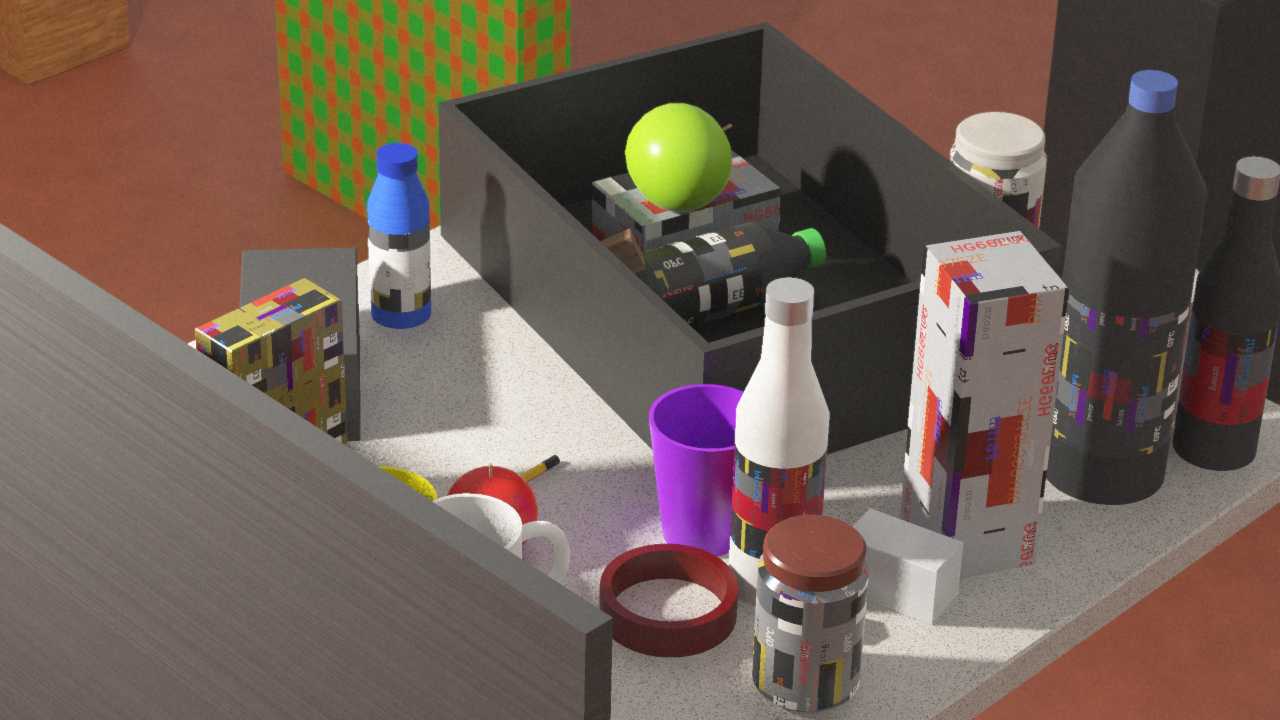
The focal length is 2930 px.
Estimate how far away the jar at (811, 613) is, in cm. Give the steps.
Physical size ≈ 6.7 cm
Edges: (756, 610), (864, 616)
Size in pixels = √((864 - 756)² + (616 - 610)²) = 108 px
Depth = focal length · physical size / size in pixels = 2930 · 6.7 / 108 = 181.8 cm
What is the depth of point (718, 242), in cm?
220.2
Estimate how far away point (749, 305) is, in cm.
221.6
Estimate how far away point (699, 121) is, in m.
2.207
